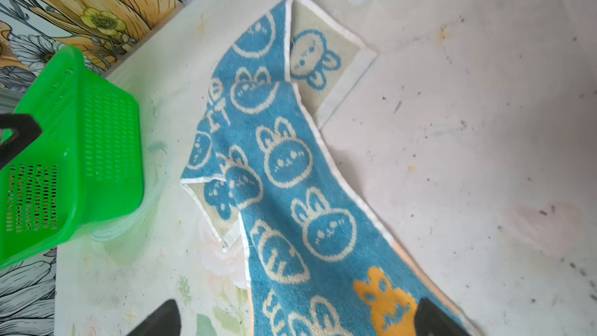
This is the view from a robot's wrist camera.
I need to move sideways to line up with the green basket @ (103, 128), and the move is 0.272 meters to the left.
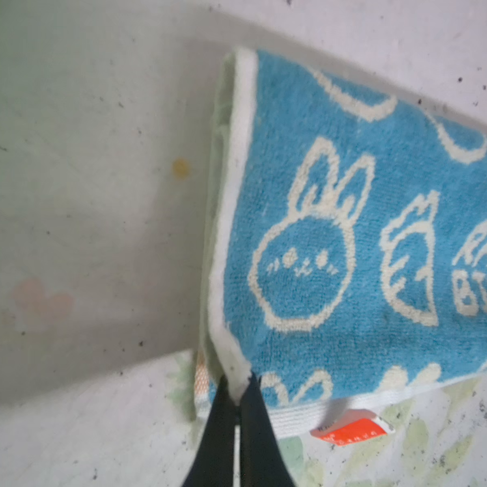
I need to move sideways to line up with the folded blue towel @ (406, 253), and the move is 0.077 meters to the right.
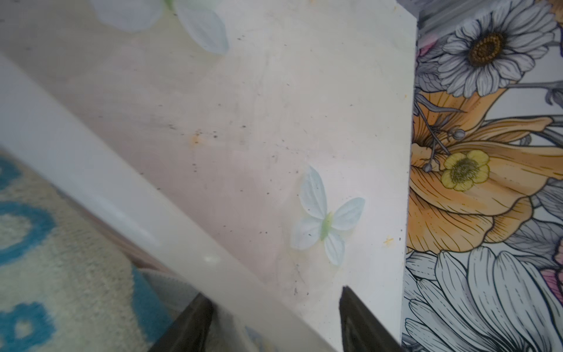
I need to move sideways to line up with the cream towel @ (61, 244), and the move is 0.084 meters to the left.
